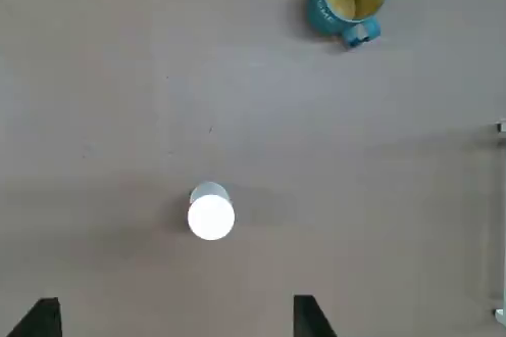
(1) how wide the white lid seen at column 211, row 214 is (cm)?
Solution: It's about 5.4 cm across.
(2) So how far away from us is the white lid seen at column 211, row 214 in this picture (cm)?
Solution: It's about 46.6 cm away.
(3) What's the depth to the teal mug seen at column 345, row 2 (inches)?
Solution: Somewhere near 22.4 in.
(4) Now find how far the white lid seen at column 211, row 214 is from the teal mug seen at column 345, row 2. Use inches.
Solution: I get 14.5 in.
